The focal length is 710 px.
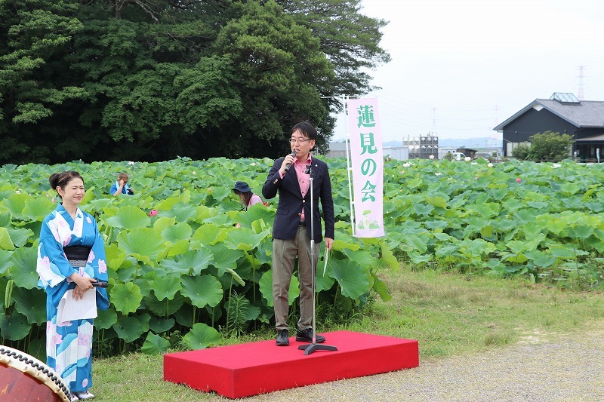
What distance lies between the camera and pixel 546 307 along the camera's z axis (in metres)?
6.56

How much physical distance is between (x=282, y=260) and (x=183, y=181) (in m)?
10.2

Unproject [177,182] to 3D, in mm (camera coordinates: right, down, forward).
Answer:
(-2441, -356, 13945)

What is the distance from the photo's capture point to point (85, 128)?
2969 cm

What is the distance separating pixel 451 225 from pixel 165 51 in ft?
73.0

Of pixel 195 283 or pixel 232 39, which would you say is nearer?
pixel 195 283

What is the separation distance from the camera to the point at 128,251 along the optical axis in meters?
5.34

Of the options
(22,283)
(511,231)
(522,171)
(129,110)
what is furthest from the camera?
(129,110)

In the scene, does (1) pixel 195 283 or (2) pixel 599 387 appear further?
(1) pixel 195 283

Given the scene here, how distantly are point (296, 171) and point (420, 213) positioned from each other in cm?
698

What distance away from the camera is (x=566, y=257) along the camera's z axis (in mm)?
7902

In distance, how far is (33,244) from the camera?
536cm

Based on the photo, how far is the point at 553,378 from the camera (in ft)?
14.1

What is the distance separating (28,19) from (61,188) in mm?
24821

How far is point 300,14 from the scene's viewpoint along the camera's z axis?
3300 cm

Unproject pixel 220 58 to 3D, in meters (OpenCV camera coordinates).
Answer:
(-3.21, -5.64, 28.05)

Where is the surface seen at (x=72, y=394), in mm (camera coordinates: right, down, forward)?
(-1272, 1077, 3938)

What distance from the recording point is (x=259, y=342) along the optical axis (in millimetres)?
4629

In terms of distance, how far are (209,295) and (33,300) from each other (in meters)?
1.21

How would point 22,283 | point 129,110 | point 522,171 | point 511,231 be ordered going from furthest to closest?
point 129,110 > point 522,171 > point 511,231 > point 22,283

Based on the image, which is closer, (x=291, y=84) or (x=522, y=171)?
(x=522, y=171)

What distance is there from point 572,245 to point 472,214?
2245 mm

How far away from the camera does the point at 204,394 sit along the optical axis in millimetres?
4004
